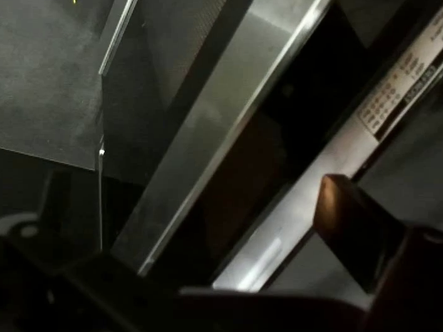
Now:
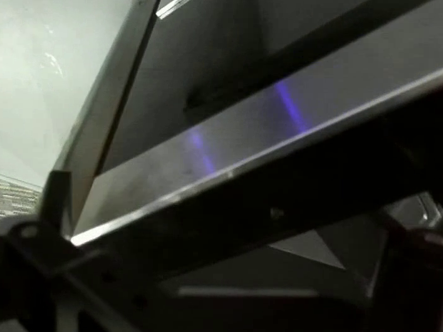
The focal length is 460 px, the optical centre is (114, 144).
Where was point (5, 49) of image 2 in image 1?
out of view
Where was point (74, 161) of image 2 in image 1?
out of view
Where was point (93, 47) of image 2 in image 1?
out of view
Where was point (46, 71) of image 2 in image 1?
out of view
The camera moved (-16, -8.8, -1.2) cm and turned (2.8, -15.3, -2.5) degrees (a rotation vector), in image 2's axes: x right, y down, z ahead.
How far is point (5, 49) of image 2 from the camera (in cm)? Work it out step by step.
In image 1: out of view, so can't triangulate
Estimated depth: about 152.0 cm
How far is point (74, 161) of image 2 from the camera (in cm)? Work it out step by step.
In image 1: out of view, so can't triangulate
Estimated depth: about 63.5 cm
